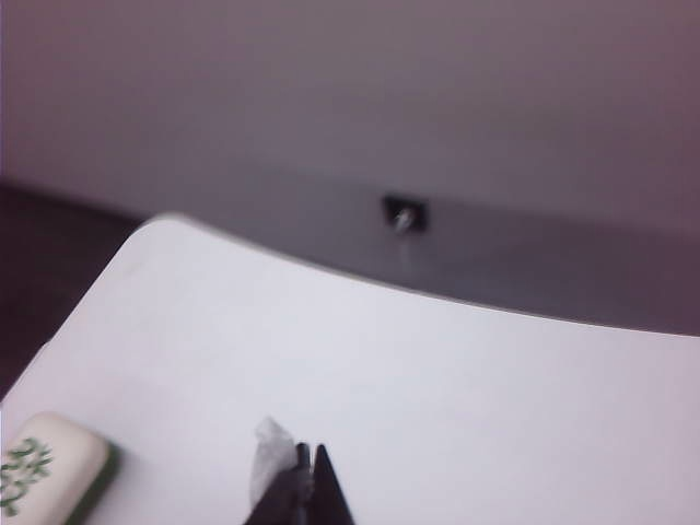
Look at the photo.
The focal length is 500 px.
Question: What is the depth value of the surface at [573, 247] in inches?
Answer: 34.1

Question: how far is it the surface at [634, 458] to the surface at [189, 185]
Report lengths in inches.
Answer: 45.0

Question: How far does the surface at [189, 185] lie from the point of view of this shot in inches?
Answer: 50.0

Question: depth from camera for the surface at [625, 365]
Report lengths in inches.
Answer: 16.8

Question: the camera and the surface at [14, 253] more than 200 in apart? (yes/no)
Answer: no

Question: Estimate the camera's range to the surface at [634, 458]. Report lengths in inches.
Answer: 15.2

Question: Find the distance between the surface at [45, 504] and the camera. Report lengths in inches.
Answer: 15.8

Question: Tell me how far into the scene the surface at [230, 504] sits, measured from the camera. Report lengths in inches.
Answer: 16.9

